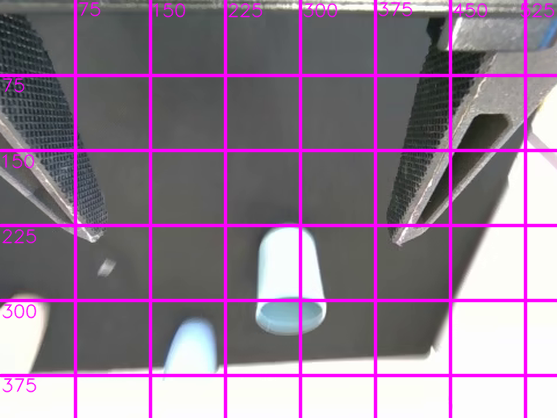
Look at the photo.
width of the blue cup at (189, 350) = 2.6 in
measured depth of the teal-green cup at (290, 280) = 14.5 in
